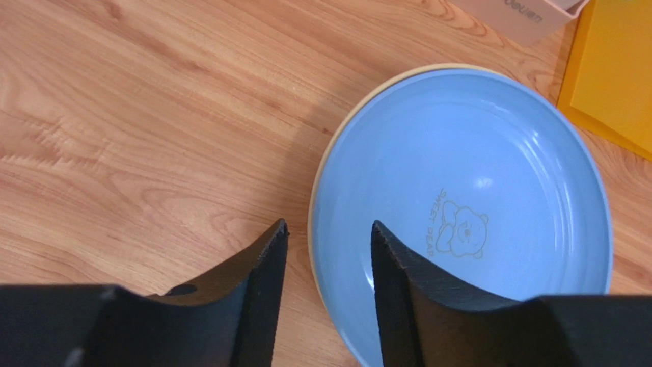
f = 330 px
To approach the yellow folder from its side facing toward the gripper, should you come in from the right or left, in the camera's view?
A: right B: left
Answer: B
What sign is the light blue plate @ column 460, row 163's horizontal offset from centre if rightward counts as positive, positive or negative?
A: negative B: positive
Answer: B
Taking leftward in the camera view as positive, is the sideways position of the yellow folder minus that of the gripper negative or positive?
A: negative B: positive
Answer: A
